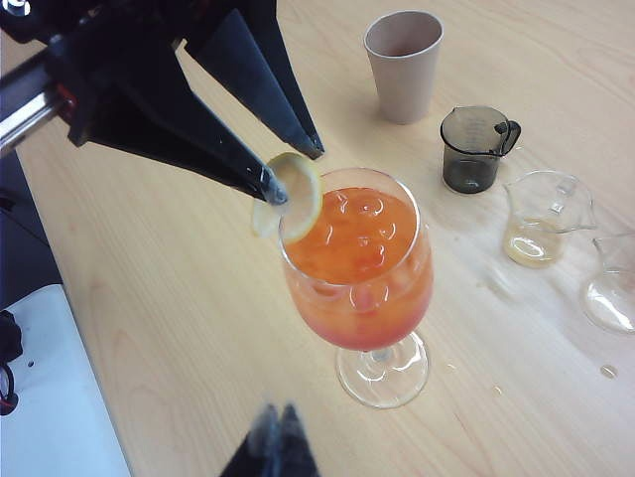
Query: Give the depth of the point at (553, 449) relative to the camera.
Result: 0.315 meters.
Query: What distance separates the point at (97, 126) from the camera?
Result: 0.173 meters.
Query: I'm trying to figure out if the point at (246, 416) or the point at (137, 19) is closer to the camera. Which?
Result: The point at (137, 19).
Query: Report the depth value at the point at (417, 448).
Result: 0.331 meters.
